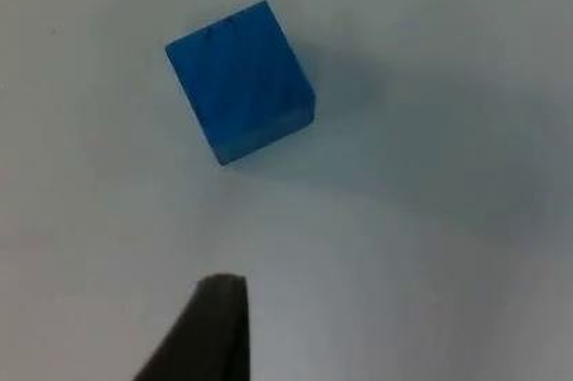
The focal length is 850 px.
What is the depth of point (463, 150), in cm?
38.9
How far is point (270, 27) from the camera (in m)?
0.353
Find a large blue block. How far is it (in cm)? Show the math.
Position in the image: (245, 84)
Edges: (216, 23), (272, 141)
Size in the image = sqrt((272 - 216)**2 + (141 - 23)**2) = 131 px
Real size ~ 5.8 cm
Depth = focal length * real size / size in the image = 850 * 5.8 / 131 = 37.6 cm
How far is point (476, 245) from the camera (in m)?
0.377
